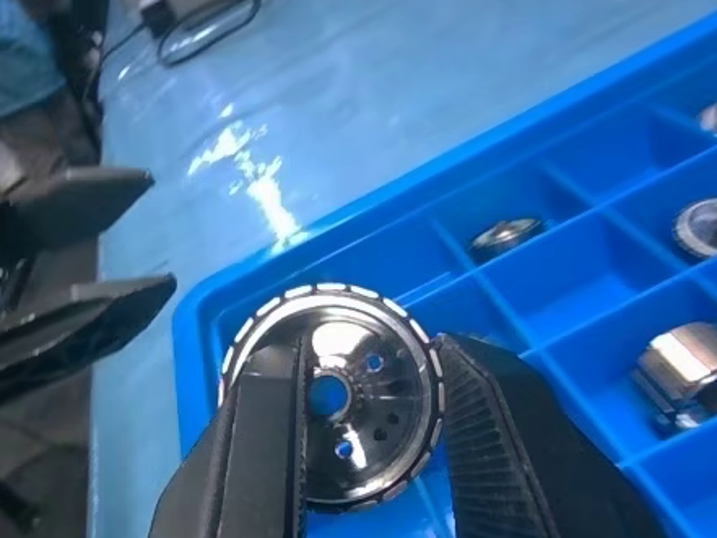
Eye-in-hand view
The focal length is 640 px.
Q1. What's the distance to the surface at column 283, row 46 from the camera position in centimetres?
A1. About 71.5 cm

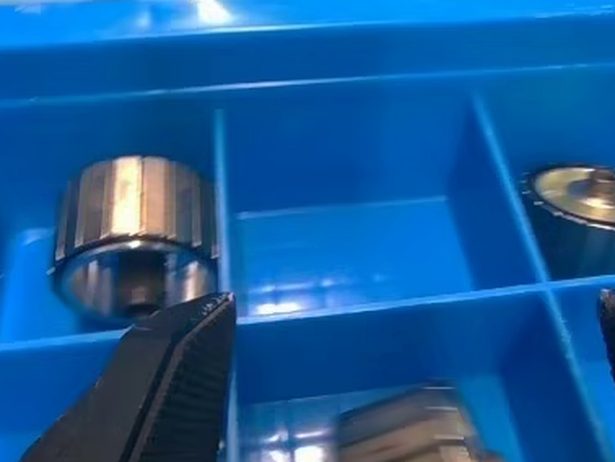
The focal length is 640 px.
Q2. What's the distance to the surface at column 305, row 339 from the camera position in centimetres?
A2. About 12.1 cm

